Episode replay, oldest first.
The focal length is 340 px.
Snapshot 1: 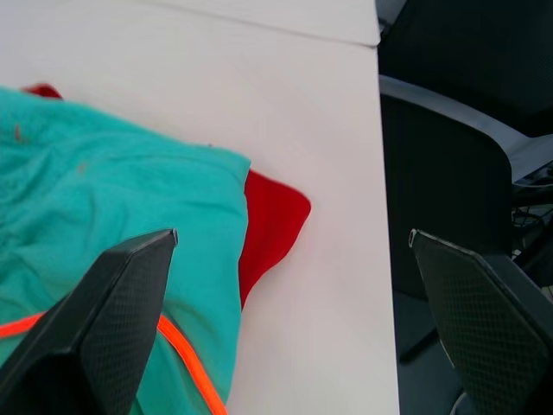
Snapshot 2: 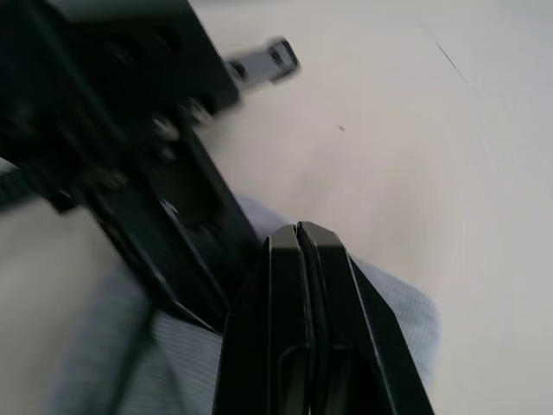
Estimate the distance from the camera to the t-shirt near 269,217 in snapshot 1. About 222 mm.
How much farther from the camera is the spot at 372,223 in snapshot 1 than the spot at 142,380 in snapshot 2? 160 mm.
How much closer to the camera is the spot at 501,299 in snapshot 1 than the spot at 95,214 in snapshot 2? 23 mm.
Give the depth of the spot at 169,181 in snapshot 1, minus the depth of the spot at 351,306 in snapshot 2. 147 mm.
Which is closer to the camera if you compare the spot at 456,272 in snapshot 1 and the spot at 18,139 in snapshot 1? The spot at 456,272 in snapshot 1.
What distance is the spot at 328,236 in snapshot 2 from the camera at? About 85 mm.
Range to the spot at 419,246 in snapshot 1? About 106 mm.
